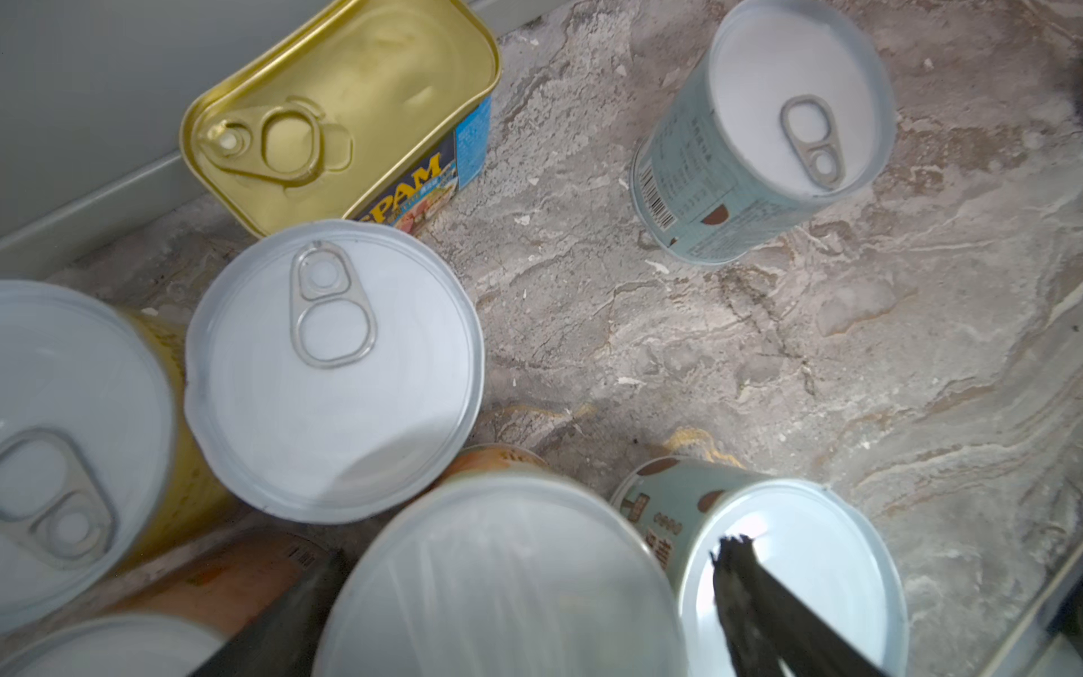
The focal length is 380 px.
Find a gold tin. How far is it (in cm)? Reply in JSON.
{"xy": [329, 132], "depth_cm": 12.2}
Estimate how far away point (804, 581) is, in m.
0.11
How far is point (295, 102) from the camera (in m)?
0.12
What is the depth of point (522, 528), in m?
0.08
